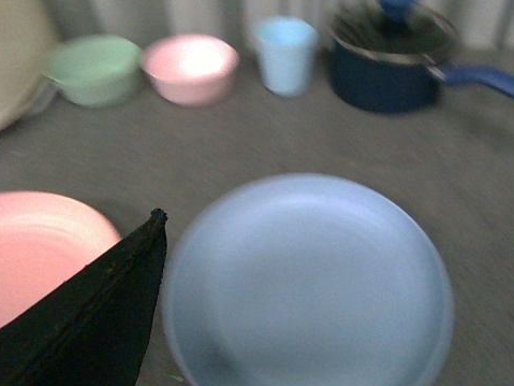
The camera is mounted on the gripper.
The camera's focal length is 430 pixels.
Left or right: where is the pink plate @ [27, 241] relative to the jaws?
Left!
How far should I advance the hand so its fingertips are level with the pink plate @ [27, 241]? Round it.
0.20m.
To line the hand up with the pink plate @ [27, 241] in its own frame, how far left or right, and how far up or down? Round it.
0.26m left / 0.20m down.
